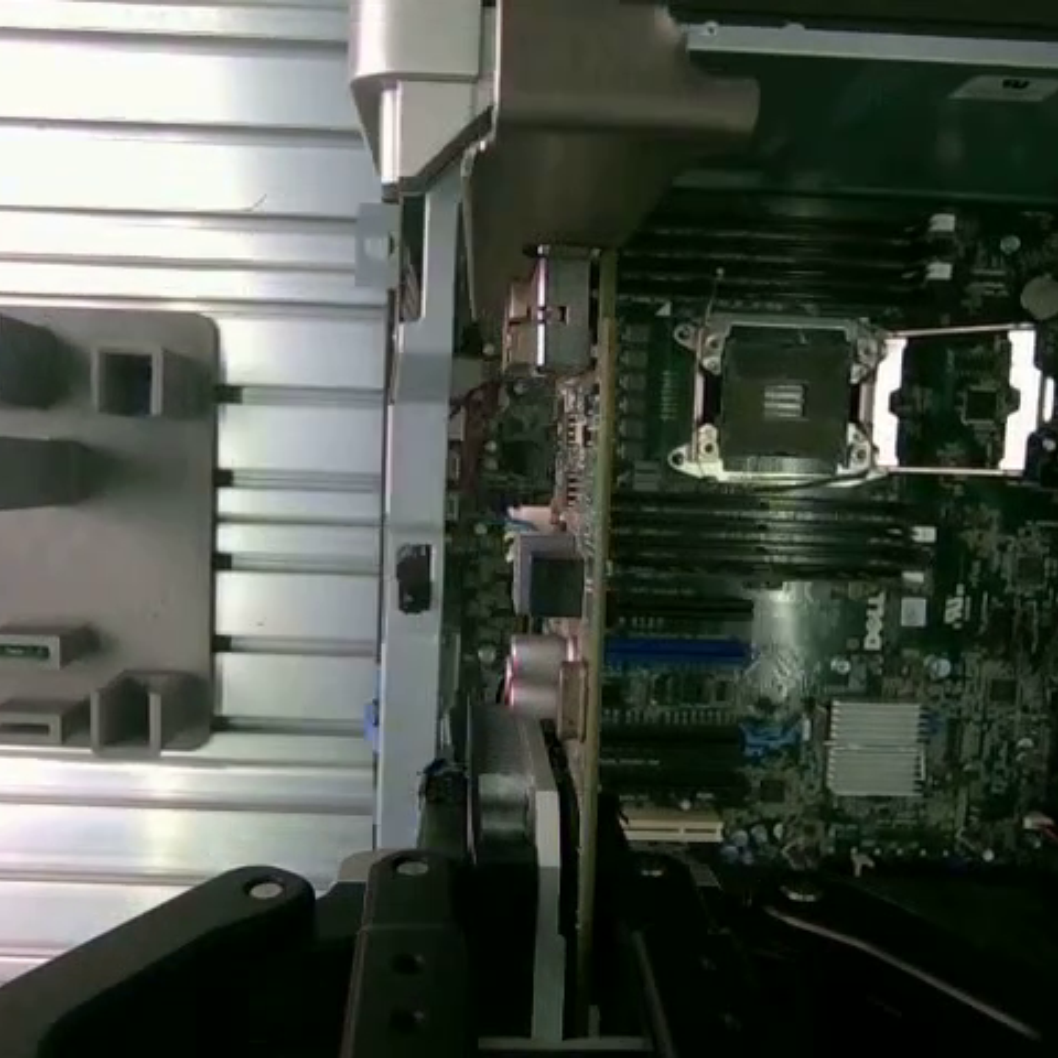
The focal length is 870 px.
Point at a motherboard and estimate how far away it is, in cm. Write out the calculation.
Position in the image: (814, 461)
Opposite edges: (742, 861), (789, 215)
Span in the image = √((789 - 742)² + (861 - 215)²) = 648 px
Real span ≈ 29.6 cm
Depth = focal length × real span / span in the image = 870 × 29.6 / 648 = 39.7 cm
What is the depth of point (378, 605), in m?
0.415
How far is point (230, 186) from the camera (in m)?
0.400
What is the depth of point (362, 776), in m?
0.423
